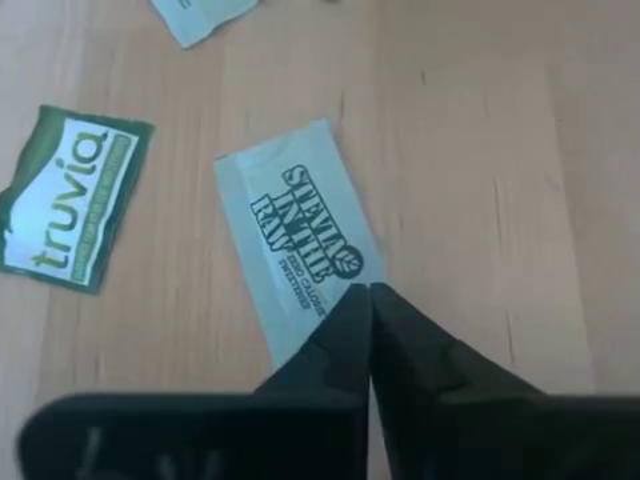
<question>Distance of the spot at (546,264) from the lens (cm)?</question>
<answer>9.0cm</answer>
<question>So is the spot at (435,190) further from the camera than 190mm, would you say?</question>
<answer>No</answer>
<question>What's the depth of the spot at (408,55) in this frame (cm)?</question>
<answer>10.3cm</answer>
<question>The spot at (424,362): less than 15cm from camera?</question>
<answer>Yes</answer>
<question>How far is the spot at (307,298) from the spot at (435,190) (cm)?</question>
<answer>3.7cm</answer>
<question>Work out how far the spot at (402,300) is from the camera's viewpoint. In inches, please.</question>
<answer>3.6in</answer>
